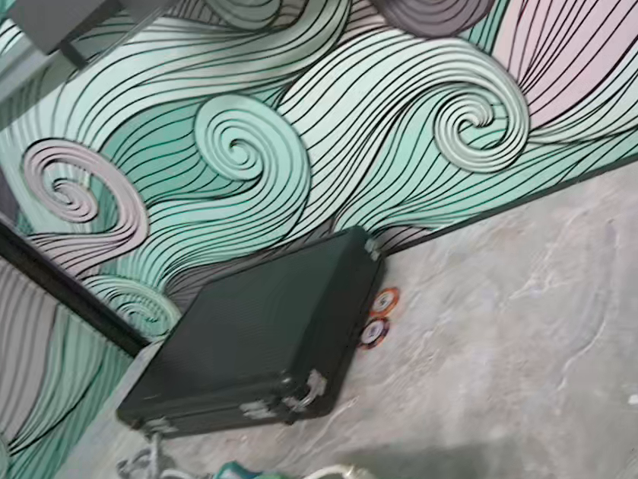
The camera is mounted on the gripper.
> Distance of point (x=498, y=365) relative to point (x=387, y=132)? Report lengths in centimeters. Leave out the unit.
30.2
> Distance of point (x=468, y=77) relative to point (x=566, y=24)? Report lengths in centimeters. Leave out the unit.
11.2
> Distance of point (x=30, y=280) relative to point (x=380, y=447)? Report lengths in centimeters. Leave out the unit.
70.7
